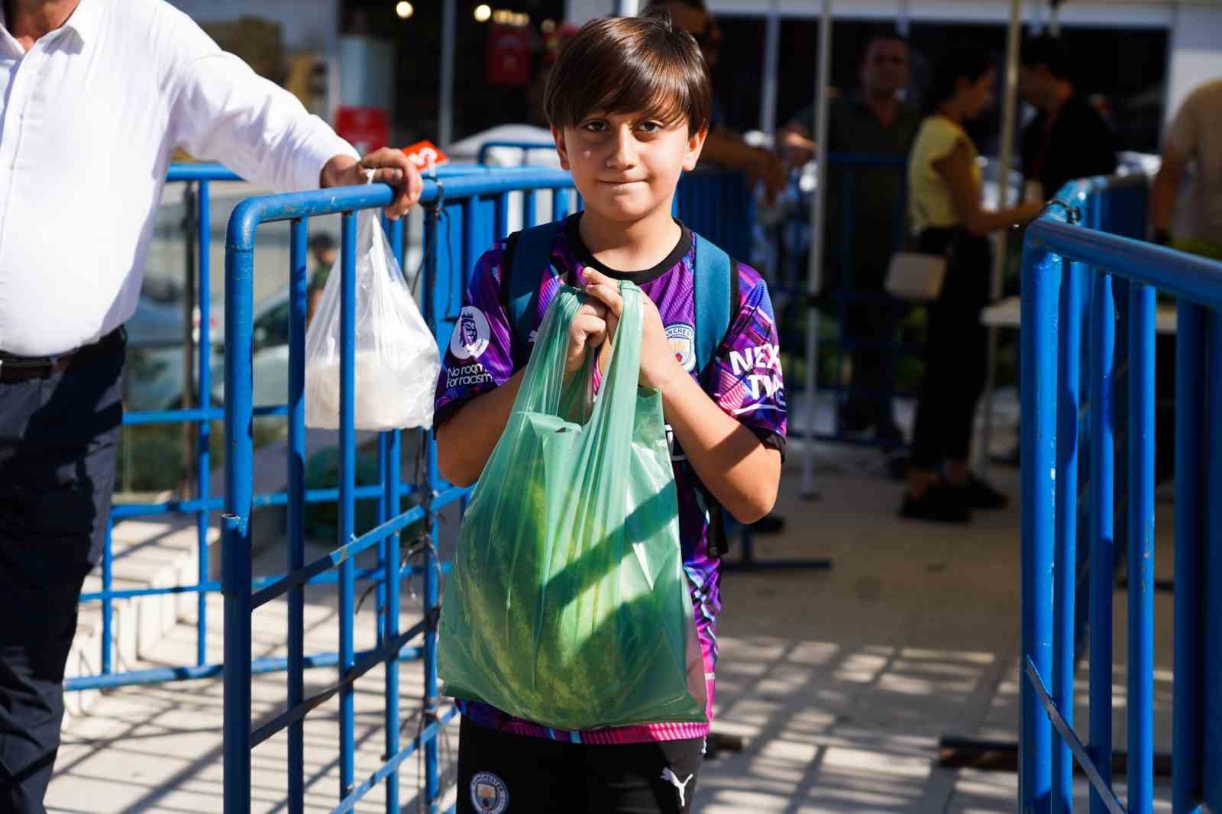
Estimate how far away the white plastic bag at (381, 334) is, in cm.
271.1
